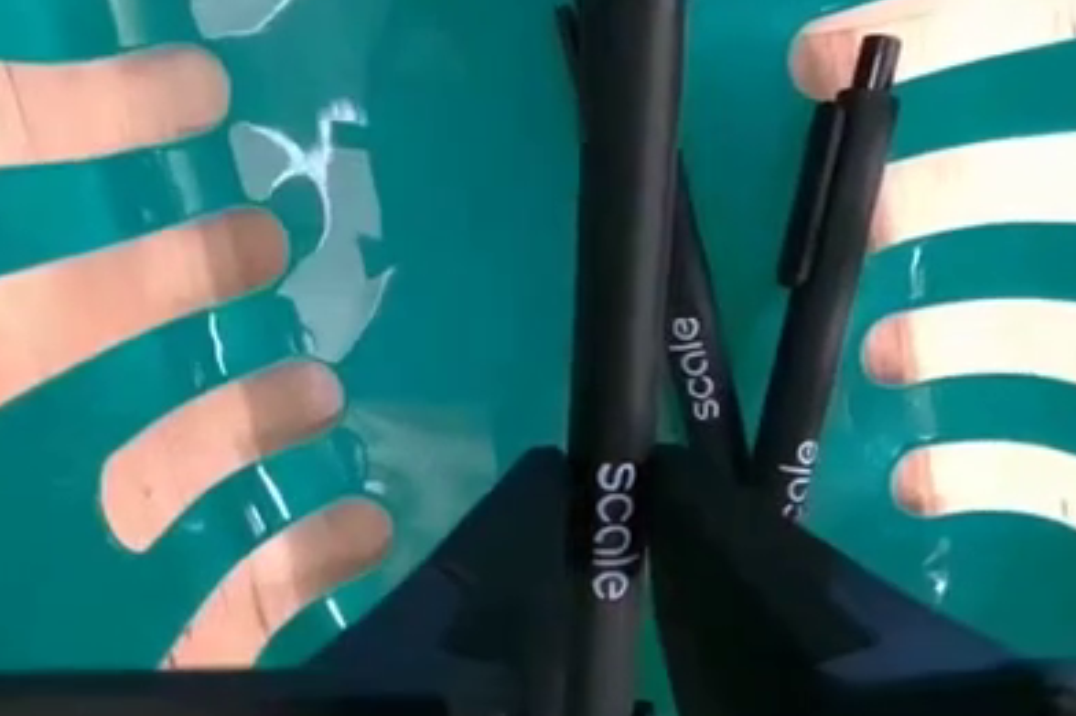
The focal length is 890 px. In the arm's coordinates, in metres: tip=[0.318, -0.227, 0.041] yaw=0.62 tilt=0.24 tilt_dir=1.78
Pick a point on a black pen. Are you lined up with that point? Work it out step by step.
Black pen: pixel (616, 248)
Where the gripper would land: (616, 479)
Offset right in the picture ≈ -0.004 m
Offset up in the picture ≈ 0.029 m
Picture right, in the arm's axes = (cos(yaw), sin(yaw)) = (cos(0.62), sin(0.62)) = (0.814, 0.581)
Picture up, in the arm's axes = (-sin(yaw), cos(yaw)) = (-0.581, 0.814)
Move = offset right · picture right + offset up · picture up = -0.004 · (0.814, 0.581) + 0.029 · (-0.581, 0.814) = (-0.020, 0.021) m
Target = tip + move = (0.318, -0.227) + (-0.020, 0.021) = (0.298, -0.206) m
Distance to move = √((-0.020)² + 0.021²) = 0.029 m
Lined up (within 0.02 m)? 0.029 ≥ 0.02, so no
